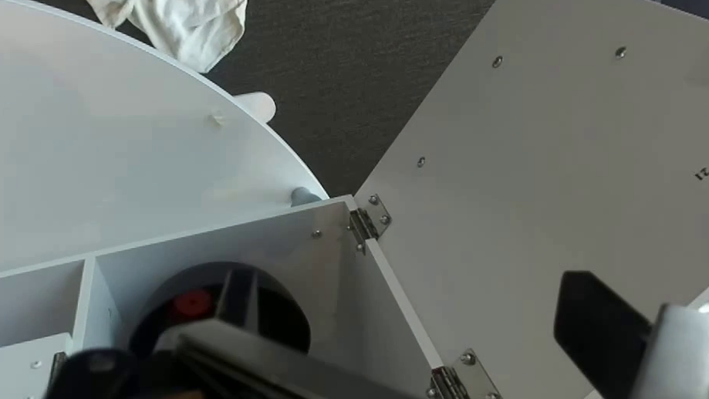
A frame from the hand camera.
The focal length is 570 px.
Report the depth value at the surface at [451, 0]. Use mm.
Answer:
That's 1473 millimetres.
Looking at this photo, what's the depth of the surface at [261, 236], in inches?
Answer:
21.1 inches.
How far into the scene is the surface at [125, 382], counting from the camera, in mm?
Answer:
It's roughly 104 millimetres from the lens.
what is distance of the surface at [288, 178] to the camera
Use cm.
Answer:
Roughly 59.8 centimetres from the viewpoint.
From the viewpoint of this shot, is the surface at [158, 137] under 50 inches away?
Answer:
Yes
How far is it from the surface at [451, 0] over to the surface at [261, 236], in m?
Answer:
approx 1.130 metres
